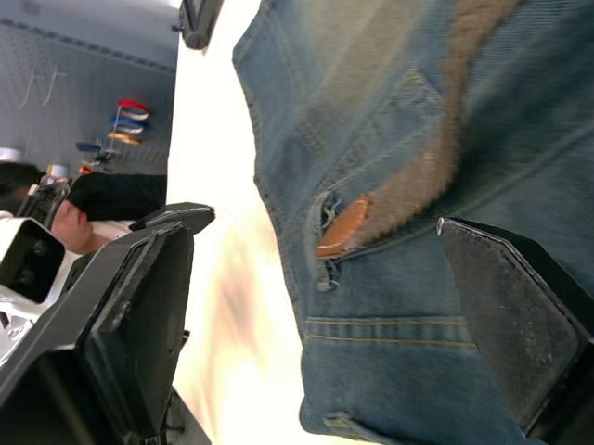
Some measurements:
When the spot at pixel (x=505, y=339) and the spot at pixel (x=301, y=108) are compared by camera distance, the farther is the spot at pixel (x=301, y=108).
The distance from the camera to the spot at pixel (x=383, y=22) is 20 centimeters.
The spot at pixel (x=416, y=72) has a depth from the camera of 17 centimeters.
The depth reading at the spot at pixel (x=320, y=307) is 20 centimeters.
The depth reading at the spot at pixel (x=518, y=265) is 7 centimeters.
